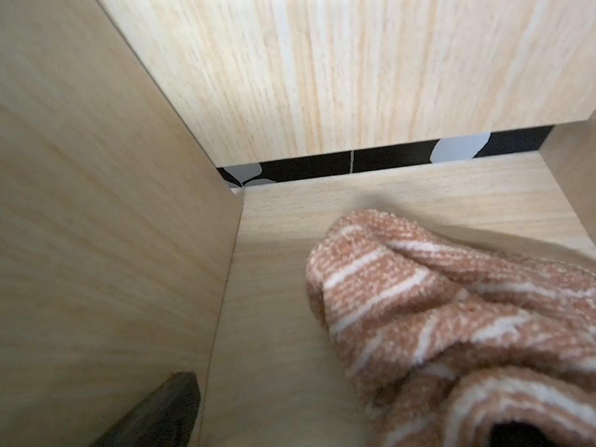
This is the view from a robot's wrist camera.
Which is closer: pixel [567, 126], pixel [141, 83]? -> Pixel [141, 83]
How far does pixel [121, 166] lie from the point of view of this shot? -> 8.9 cm
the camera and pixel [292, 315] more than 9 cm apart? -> Yes
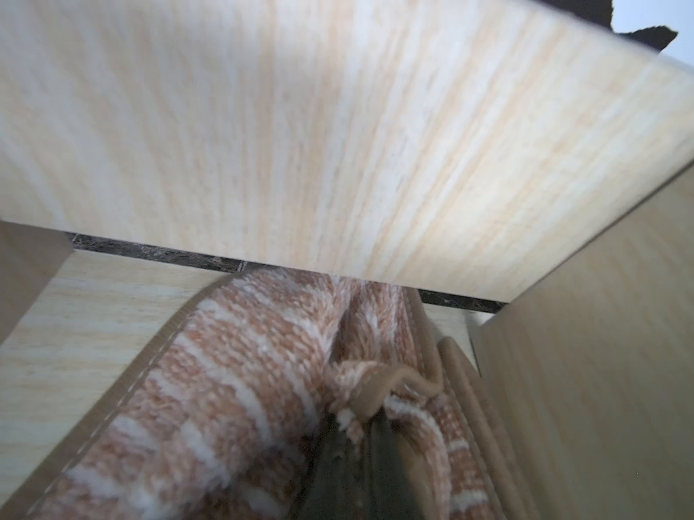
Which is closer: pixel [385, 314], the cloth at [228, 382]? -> The cloth at [228, 382]
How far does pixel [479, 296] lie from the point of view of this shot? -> 11.3 cm
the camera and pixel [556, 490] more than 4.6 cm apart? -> Yes
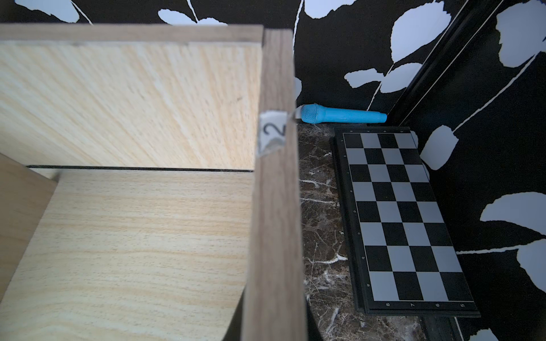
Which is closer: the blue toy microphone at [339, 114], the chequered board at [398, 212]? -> The chequered board
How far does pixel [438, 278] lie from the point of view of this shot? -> 32.1 cm
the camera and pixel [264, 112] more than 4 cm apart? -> Yes
